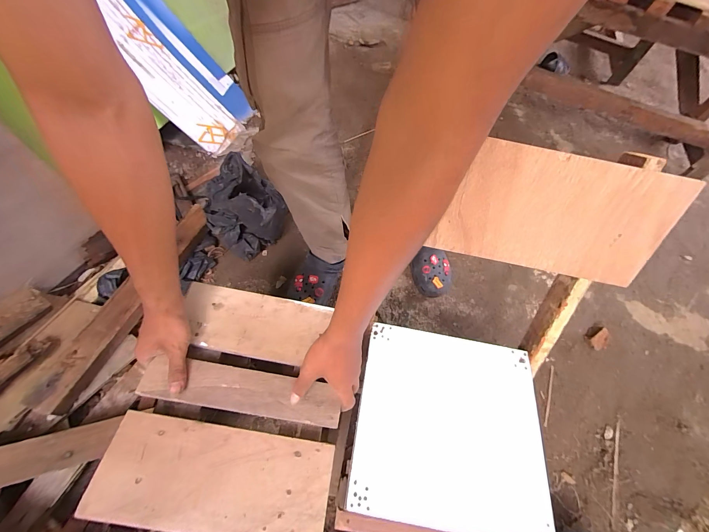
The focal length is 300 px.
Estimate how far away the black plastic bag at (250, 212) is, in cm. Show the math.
Edges: (211, 179), (275, 243)
True size ≈ 24.6 cm
Apparent size = √((275 − 211)² + (243 − 179)²) = 91 px
Depth = focal length × true size / apparent size = 300 × 24.6 / 91 = 81.1 cm
